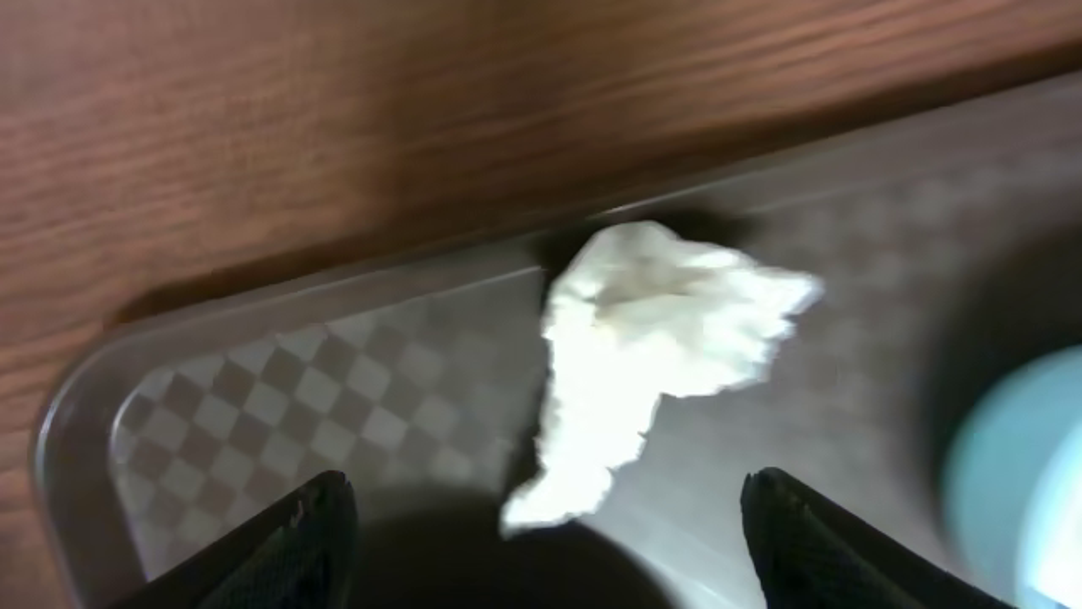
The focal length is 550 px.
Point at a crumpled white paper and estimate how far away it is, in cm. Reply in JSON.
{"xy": [651, 345], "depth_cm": 14.3}
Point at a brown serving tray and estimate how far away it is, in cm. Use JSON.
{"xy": [254, 442], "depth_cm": 17.9}
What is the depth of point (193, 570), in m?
0.06
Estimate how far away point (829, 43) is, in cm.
16.8
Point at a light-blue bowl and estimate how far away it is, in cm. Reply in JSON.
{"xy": [1023, 482], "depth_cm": 14.8}
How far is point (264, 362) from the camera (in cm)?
17.7
